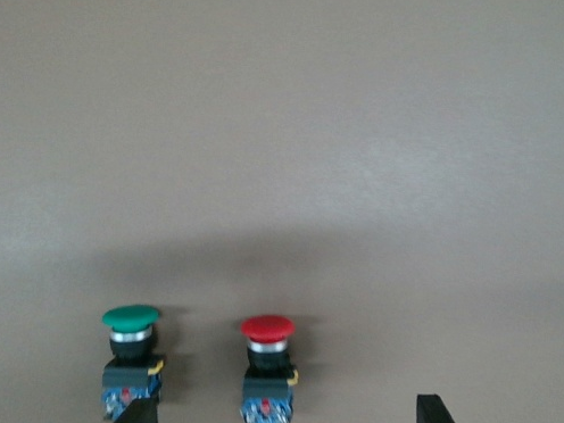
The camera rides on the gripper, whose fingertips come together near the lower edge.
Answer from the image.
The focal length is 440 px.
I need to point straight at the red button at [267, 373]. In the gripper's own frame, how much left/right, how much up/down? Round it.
Left 2cm, down 5cm
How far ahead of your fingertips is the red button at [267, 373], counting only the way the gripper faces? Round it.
15cm
